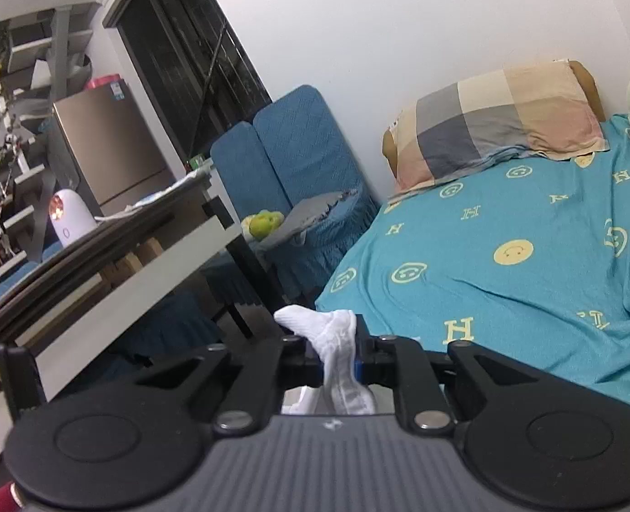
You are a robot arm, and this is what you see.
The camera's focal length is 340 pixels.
Guess how far the spot at (394, 4) is from the lens.
A: 161 cm
B: 68 cm
C: 104 cm
Answer: C
Calculate the distance from the spot at (88, 295) to the spot at (492, 175).
A: 42 cm
B: 110 cm
C: 68 cm
Answer: B
Camera distance of the spot at (390, 162)?
A: 261 cm
B: 127 cm
Answer: B
What's the range from the camera to the spot at (88, 295)?
A: 115 cm
B: 41 cm
C: 69 cm
Answer: C
What's the depth to the spot at (88, 38)?
A: 190 cm
B: 852 cm
C: 402 cm
Answer: A
What distance separates the spot at (342, 91) from the camera?
A: 87 cm
B: 136 cm
Answer: B
